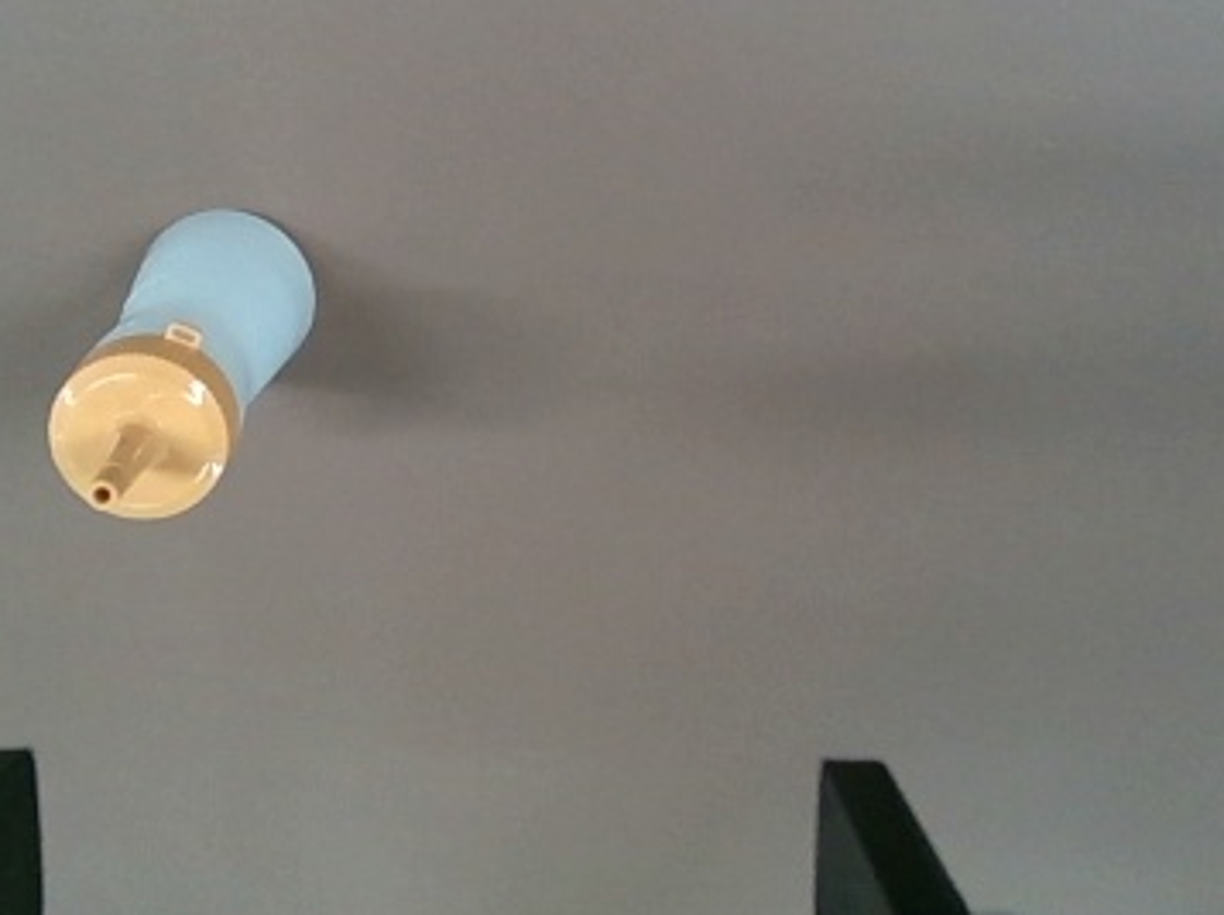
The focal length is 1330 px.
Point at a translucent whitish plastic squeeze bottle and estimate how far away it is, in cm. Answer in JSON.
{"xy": [149, 416], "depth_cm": 38.9}
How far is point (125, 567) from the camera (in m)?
0.58
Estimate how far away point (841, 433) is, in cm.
56.6
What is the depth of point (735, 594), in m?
0.59
